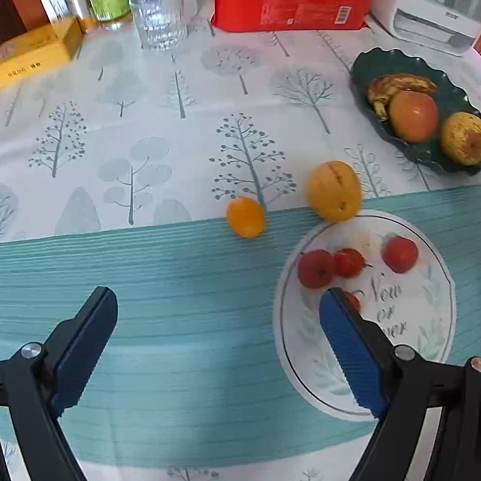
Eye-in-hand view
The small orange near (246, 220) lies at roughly ten inches from the camera.
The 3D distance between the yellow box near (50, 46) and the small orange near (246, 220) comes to seventeen inches.
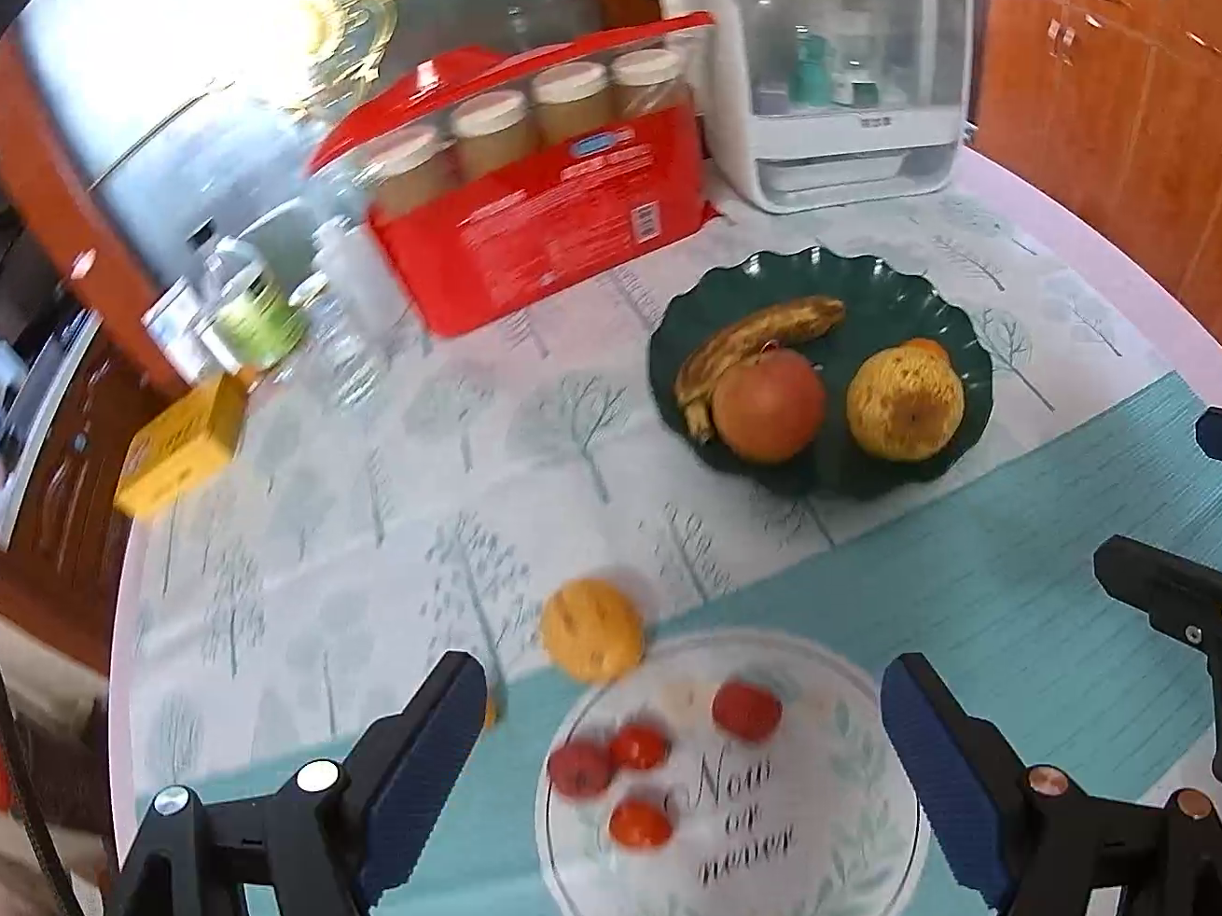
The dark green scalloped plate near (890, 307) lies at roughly sixteen inches from the camera.
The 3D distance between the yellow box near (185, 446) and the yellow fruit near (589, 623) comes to nineteen inches.
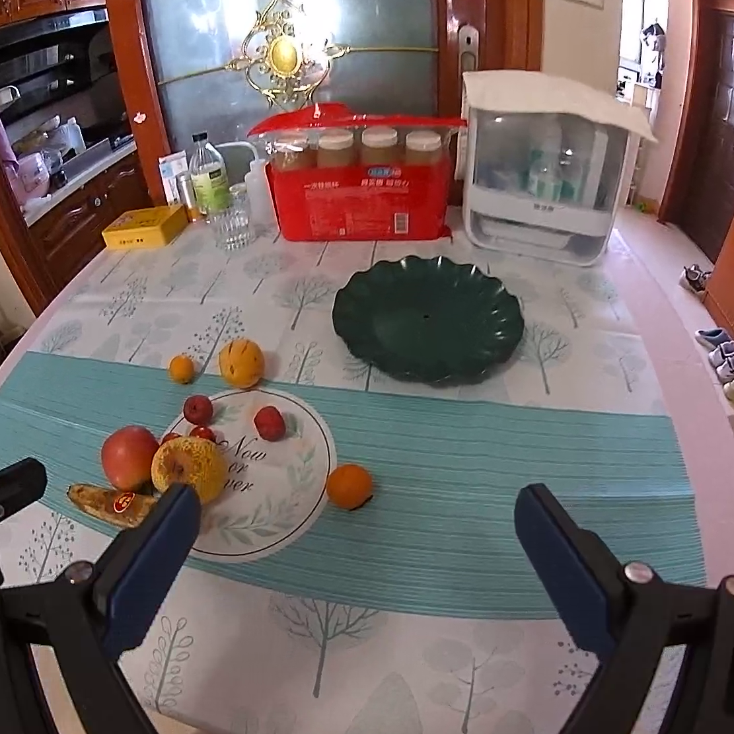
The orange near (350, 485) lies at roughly thirteen inches from the camera.
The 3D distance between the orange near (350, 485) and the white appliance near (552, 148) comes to twenty-one inches.
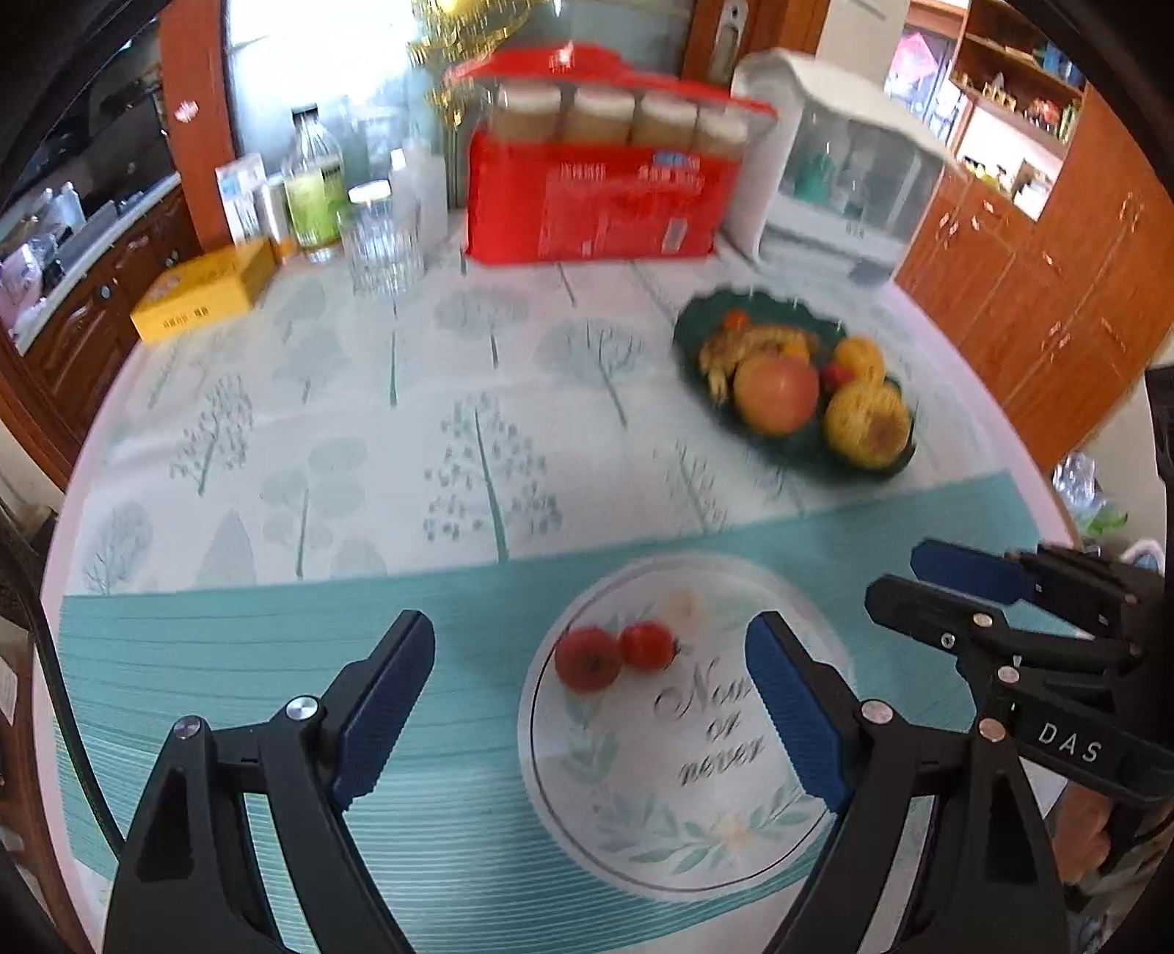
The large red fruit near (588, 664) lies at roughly eight inches from the camera.
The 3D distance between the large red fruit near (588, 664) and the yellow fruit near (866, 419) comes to ten inches.
